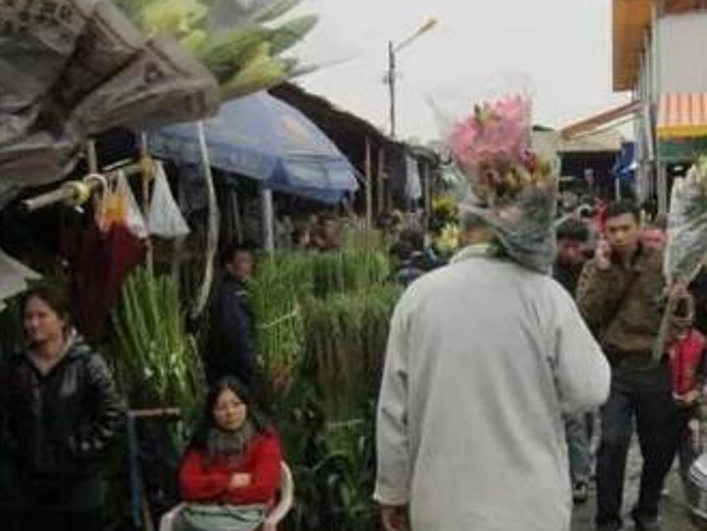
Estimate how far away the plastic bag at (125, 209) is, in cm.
540.2
